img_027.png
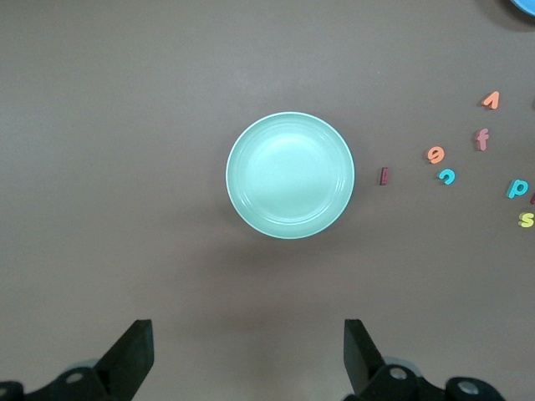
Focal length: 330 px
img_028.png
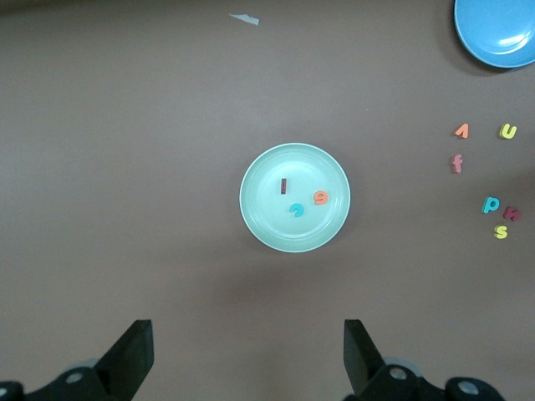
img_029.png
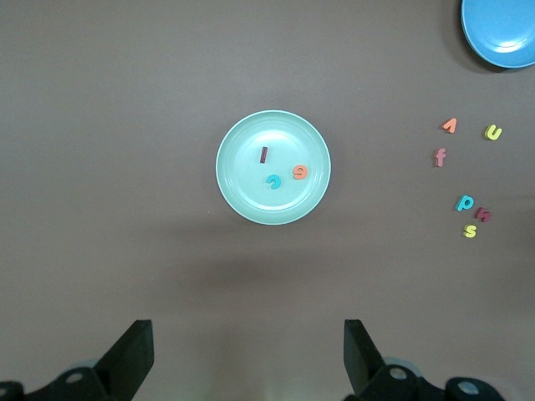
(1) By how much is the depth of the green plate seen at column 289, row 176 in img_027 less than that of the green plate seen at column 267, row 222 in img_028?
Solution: 8.4 centimetres
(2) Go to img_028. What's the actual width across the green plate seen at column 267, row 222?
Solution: 19.7 centimetres
